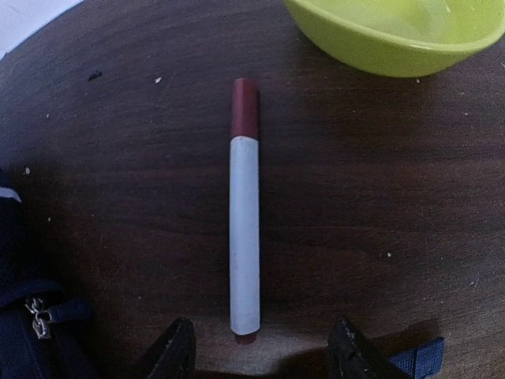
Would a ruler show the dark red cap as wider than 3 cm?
nope

